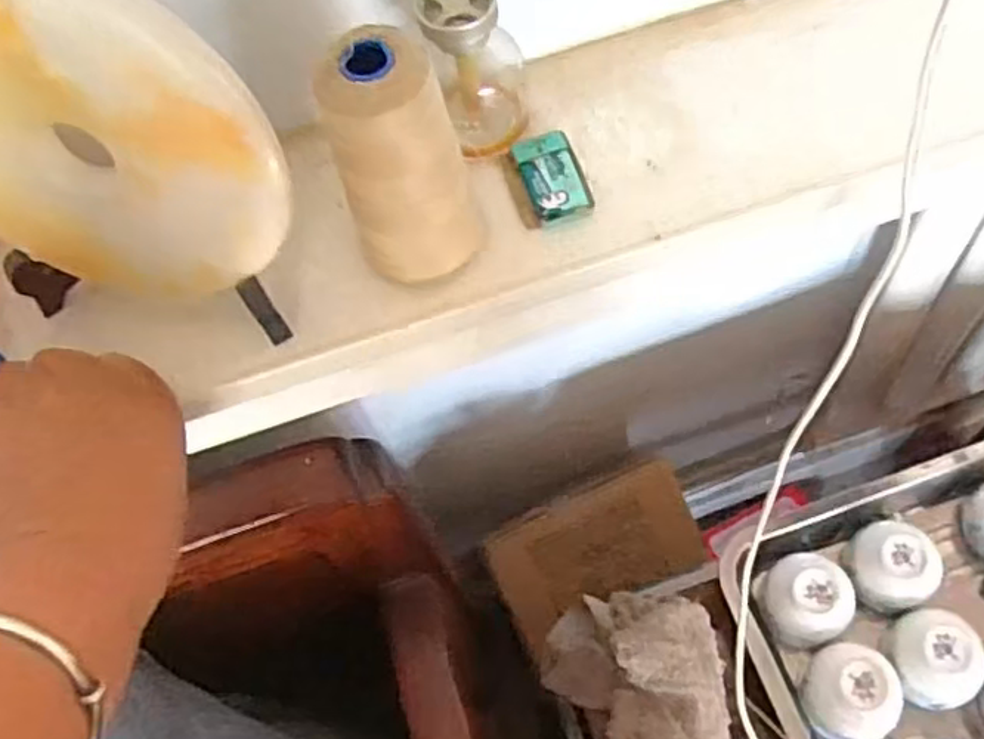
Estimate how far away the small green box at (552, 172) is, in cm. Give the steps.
Opposite edges: (535, 136), (567, 218)
Actual size ≈ 4.2 cm
Size in the image = sqrt((567 - 535)^2 + (218 - 136)^2) = 88 px
Focal length ≈ 880 px
Depth = focal length * actual size / size in the image = 880 * 4.2 / 88 = 42.0 cm
